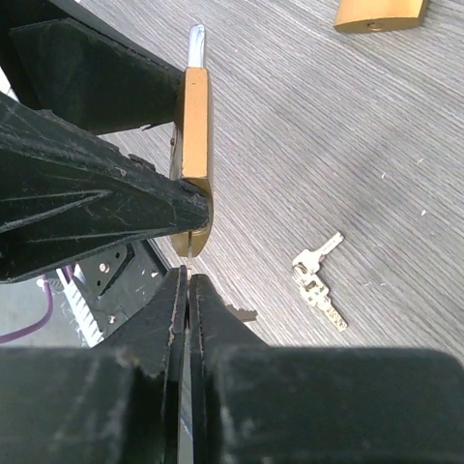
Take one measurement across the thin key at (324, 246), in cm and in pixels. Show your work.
True span ≈ 3.7 cm
Edge pixels: (301, 270), (338, 232)
Span in the image = √((338 − 301)² + (270 − 232)²) = 53 px
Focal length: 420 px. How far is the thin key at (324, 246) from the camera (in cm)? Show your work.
Depth = focal length × true span / span in the image = 420 × 3.7 / 53 = 29.3 cm
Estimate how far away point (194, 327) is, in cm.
9.4
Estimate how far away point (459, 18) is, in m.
0.249
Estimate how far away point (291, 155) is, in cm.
31.4
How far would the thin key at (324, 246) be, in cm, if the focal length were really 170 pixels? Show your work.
Depth = focal length × true span / span in the image = 170 × 3.7 / 53 = 11.9 cm
